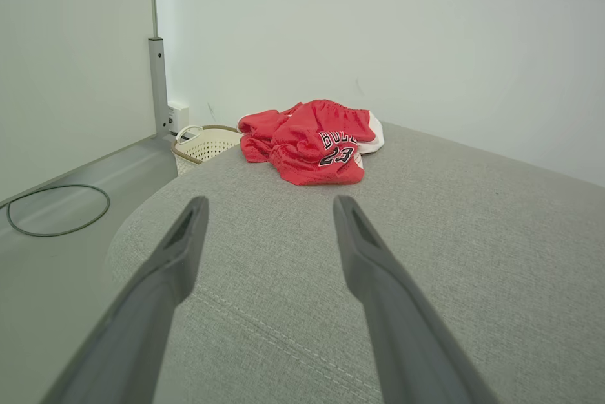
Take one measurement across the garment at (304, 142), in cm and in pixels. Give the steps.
Real size ~ 19.7 cm
Opposite edges: (241, 145), (383, 139)
Size in pixels = sqrt((383 - 241)**2 + (145 - 139)**2) = 142 px
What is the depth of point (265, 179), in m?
0.360
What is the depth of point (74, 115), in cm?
74.0
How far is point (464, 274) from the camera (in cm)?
25.0
